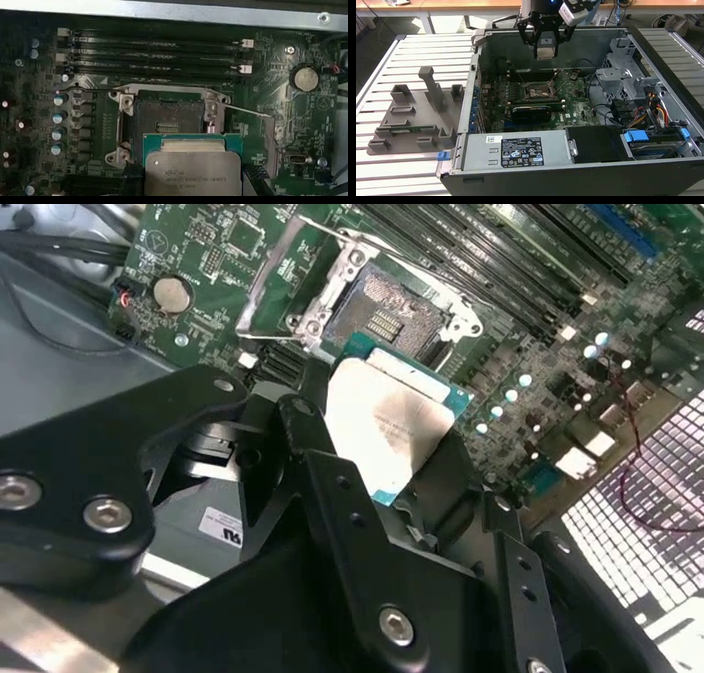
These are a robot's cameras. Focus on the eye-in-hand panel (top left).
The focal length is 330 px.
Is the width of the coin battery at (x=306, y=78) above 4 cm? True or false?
False.
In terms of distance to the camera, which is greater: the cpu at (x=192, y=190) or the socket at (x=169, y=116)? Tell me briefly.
The socket, I'd say.
